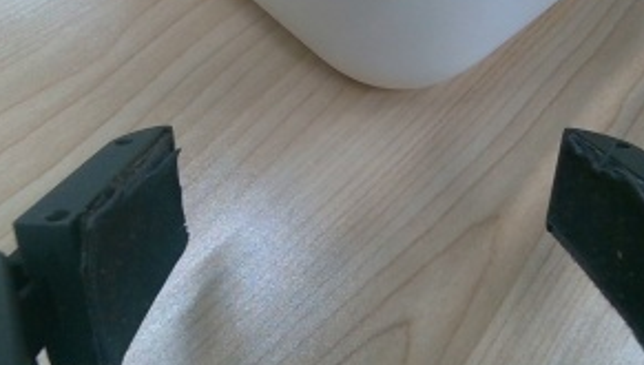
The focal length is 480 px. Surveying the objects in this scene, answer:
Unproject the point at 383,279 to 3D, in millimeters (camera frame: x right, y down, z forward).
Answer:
(16, 25, 126)

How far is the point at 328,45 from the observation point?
0.450 ft

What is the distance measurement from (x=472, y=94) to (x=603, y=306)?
0.236ft

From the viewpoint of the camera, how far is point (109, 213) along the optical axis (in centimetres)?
7.7

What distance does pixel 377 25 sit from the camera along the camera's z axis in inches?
4.78

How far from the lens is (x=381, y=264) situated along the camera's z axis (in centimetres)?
12.8

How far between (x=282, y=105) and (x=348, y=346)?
0.237ft

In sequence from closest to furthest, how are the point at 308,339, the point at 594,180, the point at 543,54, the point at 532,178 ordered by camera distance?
the point at 594,180, the point at 308,339, the point at 532,178, the point at 543,54

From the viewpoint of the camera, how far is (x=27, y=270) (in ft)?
0.235

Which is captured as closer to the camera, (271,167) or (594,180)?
(594,180)

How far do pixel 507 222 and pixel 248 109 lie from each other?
8.3cm

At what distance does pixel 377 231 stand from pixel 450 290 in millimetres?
25

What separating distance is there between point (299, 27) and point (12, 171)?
0.295 ft

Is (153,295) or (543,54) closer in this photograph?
(153,295)

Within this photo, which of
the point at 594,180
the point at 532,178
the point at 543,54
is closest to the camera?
the point at 594,180

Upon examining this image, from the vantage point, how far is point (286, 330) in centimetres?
12.0

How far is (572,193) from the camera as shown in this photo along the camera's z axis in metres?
0.093

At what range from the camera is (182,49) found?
0.154 metres

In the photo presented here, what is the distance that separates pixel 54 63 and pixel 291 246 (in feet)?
0.311

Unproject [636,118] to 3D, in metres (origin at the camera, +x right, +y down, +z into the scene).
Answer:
(0.103, -0.021, 0.152)

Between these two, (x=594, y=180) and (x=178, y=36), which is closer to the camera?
(x=594, y=180)

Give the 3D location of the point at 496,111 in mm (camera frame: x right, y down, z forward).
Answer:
(56, -23, 150)

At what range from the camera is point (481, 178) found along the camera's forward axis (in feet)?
0.460
